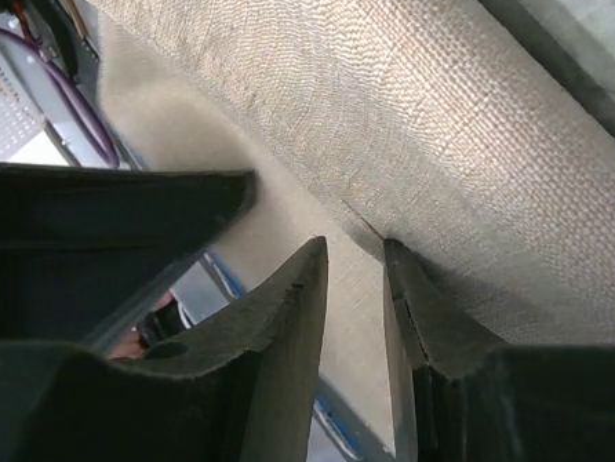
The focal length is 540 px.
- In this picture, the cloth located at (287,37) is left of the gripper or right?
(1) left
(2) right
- 1
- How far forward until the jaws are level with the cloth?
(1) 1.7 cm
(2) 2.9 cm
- 1
